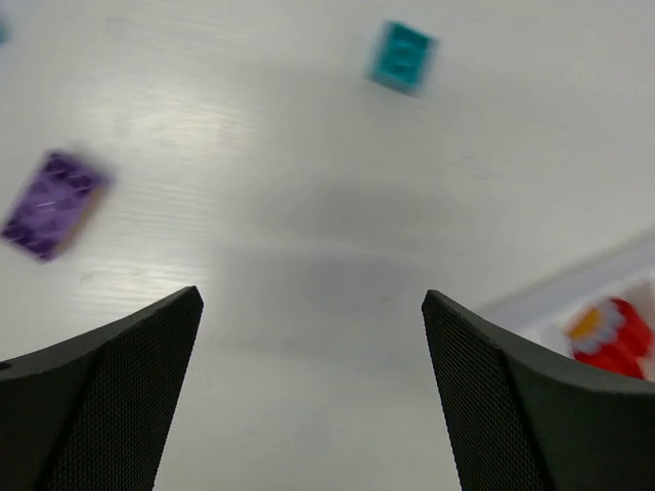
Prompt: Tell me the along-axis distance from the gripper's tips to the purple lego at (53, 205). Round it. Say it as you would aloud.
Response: eight centimetres

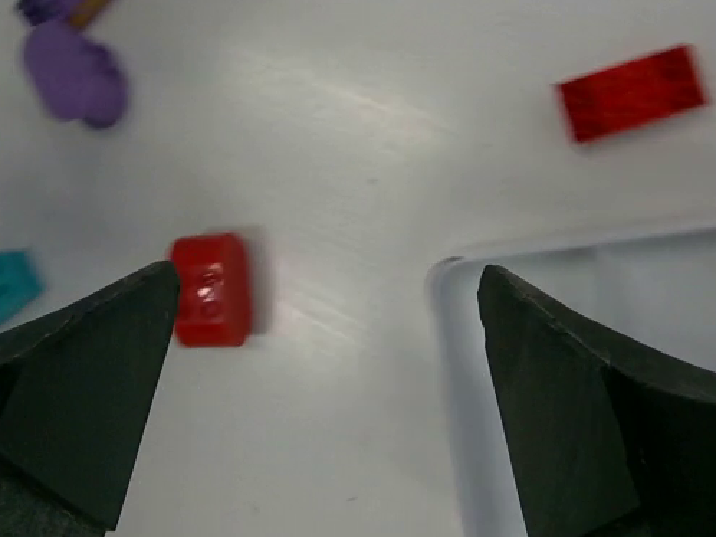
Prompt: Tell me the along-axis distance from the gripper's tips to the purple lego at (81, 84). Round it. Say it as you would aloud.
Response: seventeen centimetres

